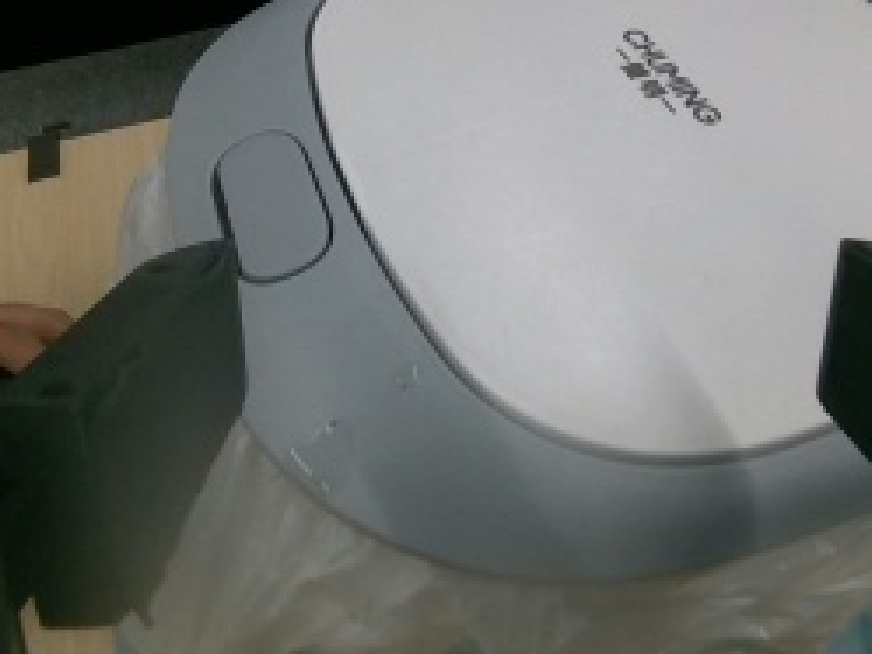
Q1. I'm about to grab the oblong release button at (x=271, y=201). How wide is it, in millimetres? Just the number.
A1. 22

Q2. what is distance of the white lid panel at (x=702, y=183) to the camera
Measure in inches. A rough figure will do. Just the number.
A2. 6

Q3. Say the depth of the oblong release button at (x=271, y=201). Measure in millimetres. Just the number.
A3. 159

